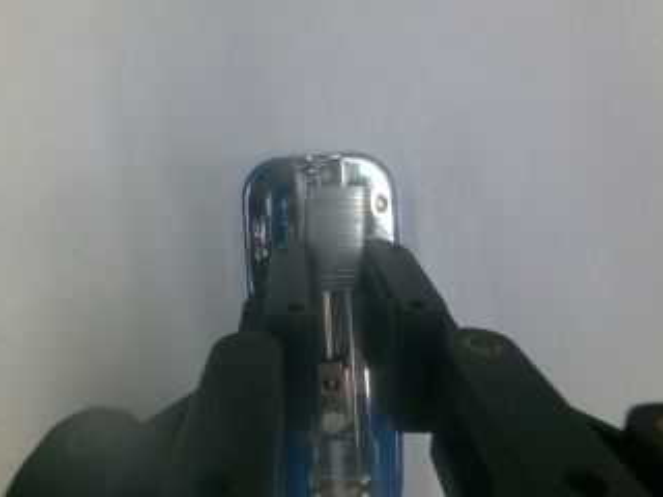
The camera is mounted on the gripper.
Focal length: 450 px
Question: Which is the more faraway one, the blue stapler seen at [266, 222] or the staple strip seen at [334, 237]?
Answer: The blue stapler

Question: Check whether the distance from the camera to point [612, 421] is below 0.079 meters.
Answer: No

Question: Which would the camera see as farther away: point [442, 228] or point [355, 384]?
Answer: Point [442, 228]

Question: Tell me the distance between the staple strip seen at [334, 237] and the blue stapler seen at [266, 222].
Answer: Approx. 0.061 meters

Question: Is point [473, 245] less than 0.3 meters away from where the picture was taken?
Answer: Yes

